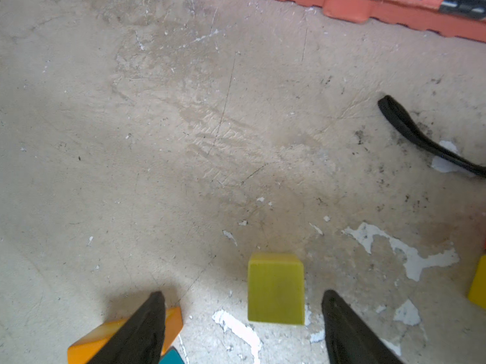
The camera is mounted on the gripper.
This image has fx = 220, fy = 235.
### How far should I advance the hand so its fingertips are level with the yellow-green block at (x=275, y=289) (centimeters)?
approximately 1.9 cm

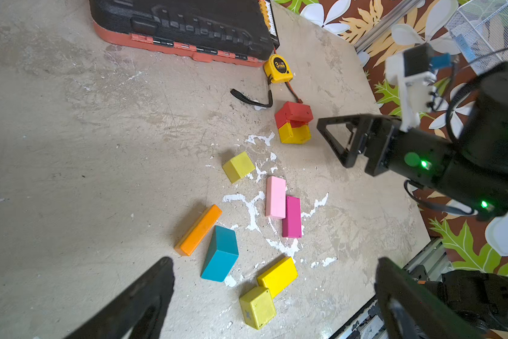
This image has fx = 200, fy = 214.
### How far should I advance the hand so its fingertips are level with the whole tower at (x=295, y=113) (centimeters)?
approximately 30.9 cm

